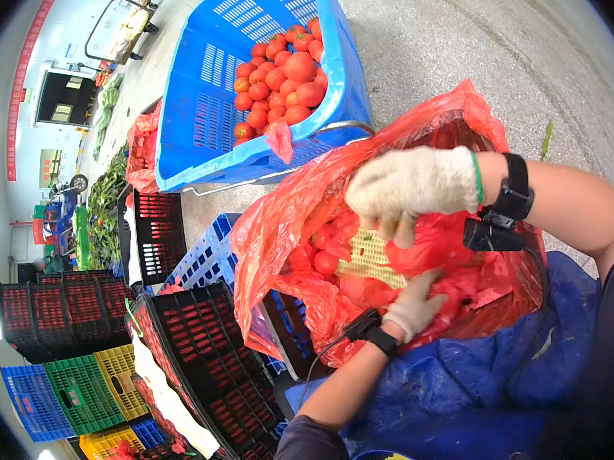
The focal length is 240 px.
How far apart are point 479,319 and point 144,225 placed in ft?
3.863

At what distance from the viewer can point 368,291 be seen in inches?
19.29

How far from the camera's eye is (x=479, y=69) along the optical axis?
0.392 meters

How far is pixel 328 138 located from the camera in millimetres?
341

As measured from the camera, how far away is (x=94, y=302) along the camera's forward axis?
0.968 meters

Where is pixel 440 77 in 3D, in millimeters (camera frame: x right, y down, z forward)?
(358, -406, 458)

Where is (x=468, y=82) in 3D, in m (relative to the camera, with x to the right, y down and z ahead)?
(0.219, -0.198, 0.216)

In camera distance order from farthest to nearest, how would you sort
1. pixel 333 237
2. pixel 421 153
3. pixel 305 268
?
pixel 305 268 > pixel 333 237 > pixel 421 153

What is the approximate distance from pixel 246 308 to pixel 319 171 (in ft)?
0.918

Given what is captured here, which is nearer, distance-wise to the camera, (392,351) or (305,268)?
(392,351)

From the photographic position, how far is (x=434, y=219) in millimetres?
389

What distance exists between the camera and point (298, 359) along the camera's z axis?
1.411 ft

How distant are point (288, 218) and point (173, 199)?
88.9 centimetres

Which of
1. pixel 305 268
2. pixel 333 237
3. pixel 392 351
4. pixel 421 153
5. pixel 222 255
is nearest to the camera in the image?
pixel 421 153

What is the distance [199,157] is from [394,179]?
0.529 metres

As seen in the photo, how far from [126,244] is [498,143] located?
4.764ft

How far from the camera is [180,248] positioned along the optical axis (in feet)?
3.273

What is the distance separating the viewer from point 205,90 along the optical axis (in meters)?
0.565

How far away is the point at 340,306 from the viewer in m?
0.475

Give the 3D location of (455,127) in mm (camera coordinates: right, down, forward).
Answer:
(216, -147, 269)

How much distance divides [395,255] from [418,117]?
248 millimetres
